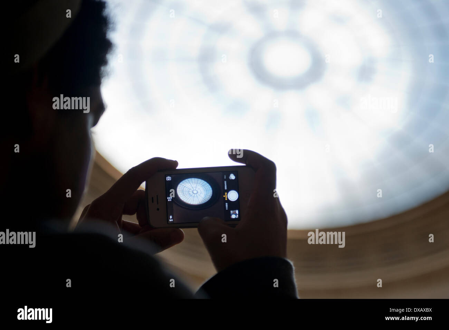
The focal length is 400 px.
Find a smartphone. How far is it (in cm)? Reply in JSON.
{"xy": [198, 195], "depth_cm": 41.1}
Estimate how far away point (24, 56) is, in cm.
31.4
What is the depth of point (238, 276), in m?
0.29
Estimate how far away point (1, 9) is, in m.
0.31
